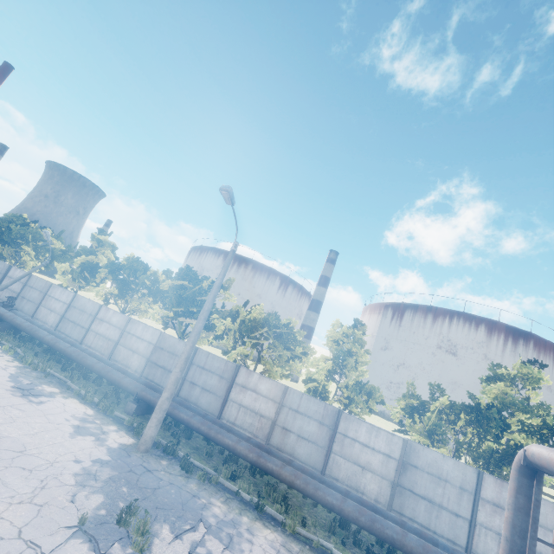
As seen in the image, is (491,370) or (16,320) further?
(491,370)

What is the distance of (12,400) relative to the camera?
405 inches

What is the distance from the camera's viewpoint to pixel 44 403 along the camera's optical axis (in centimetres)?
1095

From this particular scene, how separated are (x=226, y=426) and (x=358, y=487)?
20.9 ft

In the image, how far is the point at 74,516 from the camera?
6.35 m

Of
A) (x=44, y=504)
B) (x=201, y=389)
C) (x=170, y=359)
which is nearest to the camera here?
(x=44, y=504)

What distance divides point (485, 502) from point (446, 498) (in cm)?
137

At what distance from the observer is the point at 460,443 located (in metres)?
13.2

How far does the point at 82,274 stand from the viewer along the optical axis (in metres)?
28.6

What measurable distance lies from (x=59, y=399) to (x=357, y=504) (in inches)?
497

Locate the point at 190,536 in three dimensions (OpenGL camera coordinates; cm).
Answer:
(-222, -669, -714)

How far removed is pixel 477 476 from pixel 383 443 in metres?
3.66

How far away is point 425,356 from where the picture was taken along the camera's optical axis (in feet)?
225

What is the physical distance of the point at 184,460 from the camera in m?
10.1

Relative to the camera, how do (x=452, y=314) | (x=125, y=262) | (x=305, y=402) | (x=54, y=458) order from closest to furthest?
1. (x=54, y=458)
2. (x=305, y=402)
3. (x=125, y=262)
4. (x=452, y=314)

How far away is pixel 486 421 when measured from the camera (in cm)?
1334

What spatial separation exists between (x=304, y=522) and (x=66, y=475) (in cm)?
765

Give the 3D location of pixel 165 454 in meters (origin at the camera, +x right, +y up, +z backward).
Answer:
(-4.34, -6.90, -10.80)

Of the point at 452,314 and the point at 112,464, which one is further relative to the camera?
the point at 452,314

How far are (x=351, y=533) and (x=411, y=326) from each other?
7139 centimetres

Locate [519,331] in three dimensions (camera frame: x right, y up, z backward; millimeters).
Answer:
(56812, -12861, -64812)

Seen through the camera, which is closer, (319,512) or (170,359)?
(319,512)

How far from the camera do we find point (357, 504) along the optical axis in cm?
980
